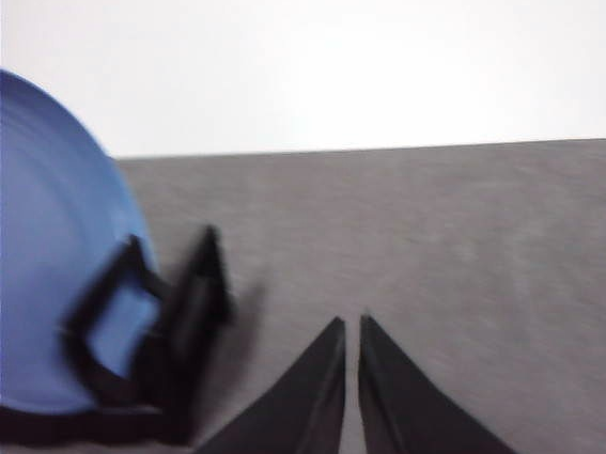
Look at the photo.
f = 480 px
Is the blue plate at x=53, y=263 at a distance of less than 20 cm from the tips of the gripper fingers? Write 1 for yes and 0 for no.
Answer:
0
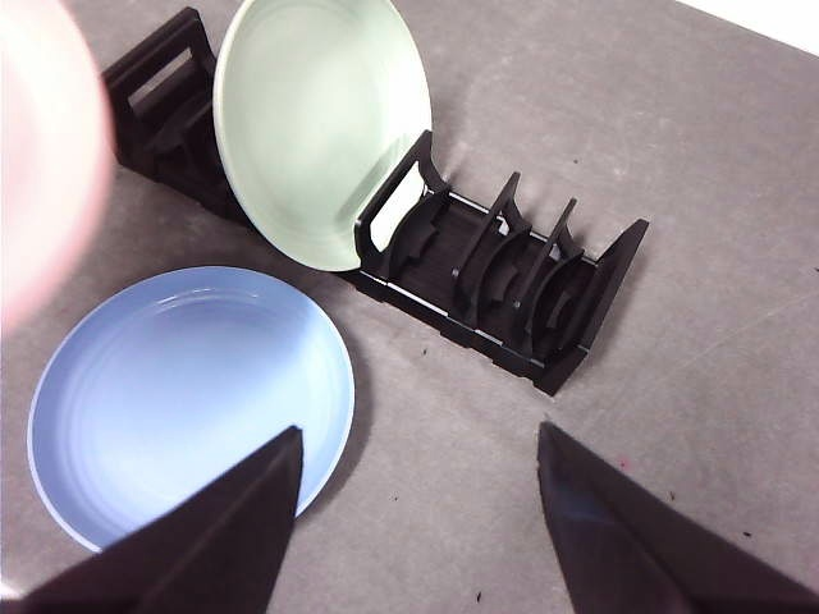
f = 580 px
Is the rack at x=511, y=274 at a distance of less than 27 cm from the tips of the gripper fingers? Write 1 for yes and 0 for no.
Answer:
0
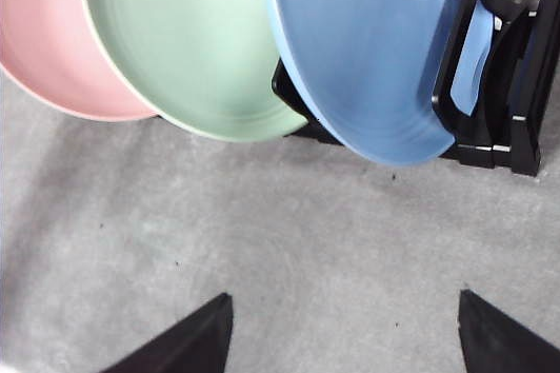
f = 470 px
Is the pink plate at x=45, y=36 at a distance of less than 20 cm from the tips of the gripper fingers? Write 1 for yes and 0 for no.
Answer:
0
